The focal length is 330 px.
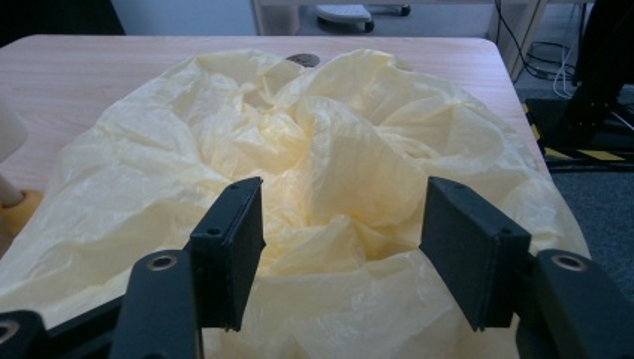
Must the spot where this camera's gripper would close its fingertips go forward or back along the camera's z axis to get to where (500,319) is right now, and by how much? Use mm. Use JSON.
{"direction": "back", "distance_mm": 39}

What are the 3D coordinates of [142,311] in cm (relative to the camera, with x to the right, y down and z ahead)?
(-2.9, 2.2, 5.3)

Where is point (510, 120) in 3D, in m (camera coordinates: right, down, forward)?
(0.185, -0.056, 0.308)

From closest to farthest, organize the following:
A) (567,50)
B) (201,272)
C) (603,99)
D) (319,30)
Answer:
(201,272), (603,99), (567,50), (319,30)

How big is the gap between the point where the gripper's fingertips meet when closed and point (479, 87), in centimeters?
31.0

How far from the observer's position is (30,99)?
413 millimetres

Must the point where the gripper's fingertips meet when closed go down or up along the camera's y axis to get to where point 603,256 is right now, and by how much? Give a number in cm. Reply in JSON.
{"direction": "down", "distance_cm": 19.9}

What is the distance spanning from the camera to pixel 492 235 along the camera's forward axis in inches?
2.76

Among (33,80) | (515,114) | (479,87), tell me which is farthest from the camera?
(33,80)

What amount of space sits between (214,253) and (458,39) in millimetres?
470

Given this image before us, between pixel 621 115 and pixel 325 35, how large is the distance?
141.2 centimetres

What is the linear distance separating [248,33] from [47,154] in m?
1.394

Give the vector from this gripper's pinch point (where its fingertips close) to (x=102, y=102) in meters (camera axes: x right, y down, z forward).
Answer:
(-0.270, -0.100, 0.282)

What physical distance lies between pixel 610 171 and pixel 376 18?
1468 mm

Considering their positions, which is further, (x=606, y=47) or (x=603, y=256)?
(x=606, y=47)

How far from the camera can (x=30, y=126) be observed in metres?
0.367

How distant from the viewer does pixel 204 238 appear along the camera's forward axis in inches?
2.79

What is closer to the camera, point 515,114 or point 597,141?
point 515,114

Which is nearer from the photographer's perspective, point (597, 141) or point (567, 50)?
point (597, 141)

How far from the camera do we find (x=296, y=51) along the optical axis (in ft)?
1.478

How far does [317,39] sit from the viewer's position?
47.5 cm

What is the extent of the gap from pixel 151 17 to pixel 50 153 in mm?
1577

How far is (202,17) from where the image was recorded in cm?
153.5

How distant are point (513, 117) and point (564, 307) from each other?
0.307 meters

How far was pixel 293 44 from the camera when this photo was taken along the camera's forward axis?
0.470 m

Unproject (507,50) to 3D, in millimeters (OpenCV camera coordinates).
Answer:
(800, -540, 1349)

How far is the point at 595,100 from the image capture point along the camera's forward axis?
1057mm
